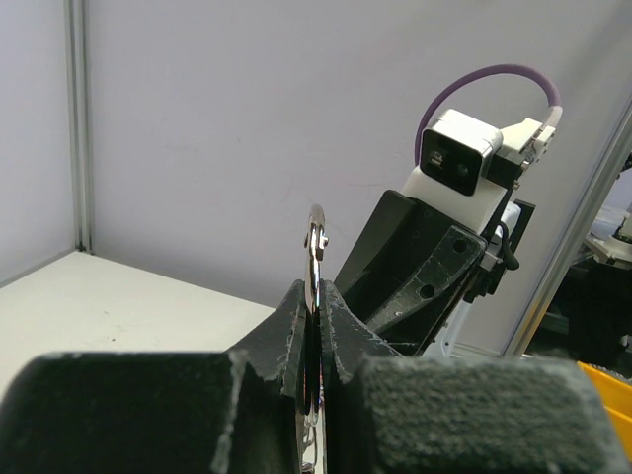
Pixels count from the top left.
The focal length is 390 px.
Distance of the point at column 280, row 125 from the lens? Round it.

74cm

farther from camera: the point at column 283, row 225 or the point at column 443, row 280?

the point at column 283, row 225

Is the separation between the point at column 567, row 293 and the camera under 100cm? True or false?

false

Tell me the distance from the viewpoint to the point at column 213, row 323. Round it.

75cm

